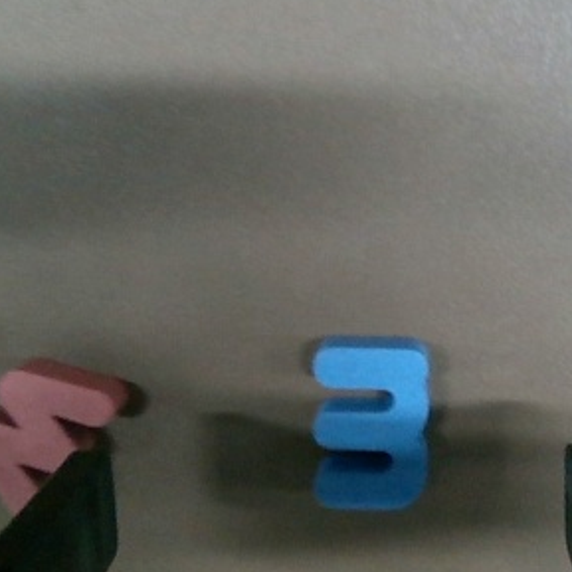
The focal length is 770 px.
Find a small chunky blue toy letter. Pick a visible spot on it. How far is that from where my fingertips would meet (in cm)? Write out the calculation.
Where the fingertips would meet: at (341, 458), depth ≈ 16.4 cm
Small chunky blue toy letter: at (377, 468), depth ≈ 16.5 cm
Forward = object depth - fingertip depth = 16.5 - 16.4 = 0.1 cm
Right of the fingertips ≈ 0.8 cm
Down from the fingertips ≈ 0.2 cm
Straight-line distance = sqrt(forward^2 + right^2 + down^2) = sqrt(0.1^2 + 0.8^2 + 0.2^2) = 0.8 cm
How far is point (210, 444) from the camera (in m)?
0.171
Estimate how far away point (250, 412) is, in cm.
16.9
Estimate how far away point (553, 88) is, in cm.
15.9
